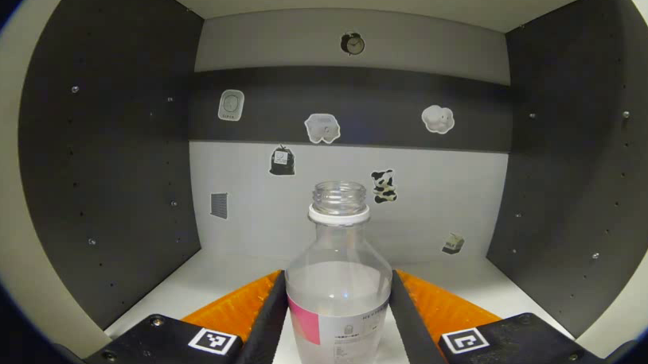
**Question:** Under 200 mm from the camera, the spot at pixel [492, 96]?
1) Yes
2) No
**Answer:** 2

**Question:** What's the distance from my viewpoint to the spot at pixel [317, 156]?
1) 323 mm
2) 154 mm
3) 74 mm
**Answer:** 1

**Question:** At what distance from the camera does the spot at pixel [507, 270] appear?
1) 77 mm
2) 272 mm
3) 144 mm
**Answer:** 2

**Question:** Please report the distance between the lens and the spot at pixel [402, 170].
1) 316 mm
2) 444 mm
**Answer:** 1

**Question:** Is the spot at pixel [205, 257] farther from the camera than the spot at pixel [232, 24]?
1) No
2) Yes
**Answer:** 2

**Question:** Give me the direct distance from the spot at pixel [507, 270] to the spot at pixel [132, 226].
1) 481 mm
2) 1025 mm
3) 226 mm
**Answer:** 1

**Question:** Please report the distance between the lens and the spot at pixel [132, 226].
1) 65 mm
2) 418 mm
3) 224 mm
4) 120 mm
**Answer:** 3

